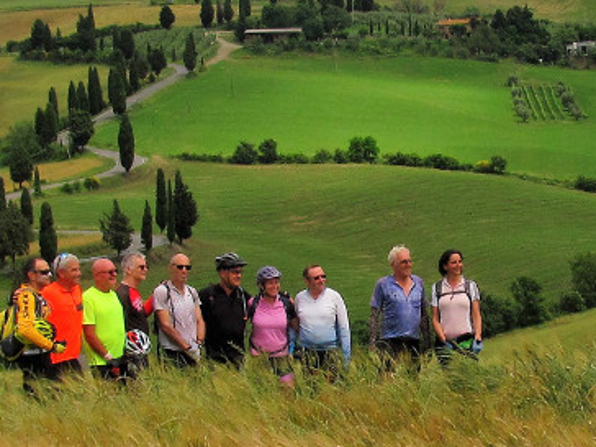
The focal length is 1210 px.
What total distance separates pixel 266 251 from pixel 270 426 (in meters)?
65.2

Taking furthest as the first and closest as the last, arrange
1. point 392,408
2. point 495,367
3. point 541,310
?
point 541,310, point 495,367, point 392,408

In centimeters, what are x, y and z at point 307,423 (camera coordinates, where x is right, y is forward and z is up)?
(5, 653, -108)

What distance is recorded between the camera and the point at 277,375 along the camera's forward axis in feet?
28.5

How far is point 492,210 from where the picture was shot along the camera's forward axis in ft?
239

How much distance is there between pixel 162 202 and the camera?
75.2 meters

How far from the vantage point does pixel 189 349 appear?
388 inches

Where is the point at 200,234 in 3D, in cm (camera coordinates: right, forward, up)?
(-585, 7480, -71)

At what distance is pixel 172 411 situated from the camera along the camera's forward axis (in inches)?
267

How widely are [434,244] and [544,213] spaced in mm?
7810

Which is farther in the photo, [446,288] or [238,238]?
[238,238]

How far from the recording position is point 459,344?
1028 centimetres

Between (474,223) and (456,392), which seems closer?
(456,392)

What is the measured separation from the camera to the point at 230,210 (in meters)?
79.2

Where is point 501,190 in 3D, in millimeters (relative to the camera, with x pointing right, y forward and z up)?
(13134, 76836, 2111)

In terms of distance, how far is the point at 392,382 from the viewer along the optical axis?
731 cm

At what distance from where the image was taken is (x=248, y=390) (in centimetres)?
741

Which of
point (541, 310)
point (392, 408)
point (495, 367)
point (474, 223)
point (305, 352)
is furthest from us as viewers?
point (474, 223)

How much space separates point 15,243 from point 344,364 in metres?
67.2

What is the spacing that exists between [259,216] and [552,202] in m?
18.7

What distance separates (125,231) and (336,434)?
220 feet

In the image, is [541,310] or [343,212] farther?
[343,212]

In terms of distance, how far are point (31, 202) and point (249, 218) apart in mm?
14784
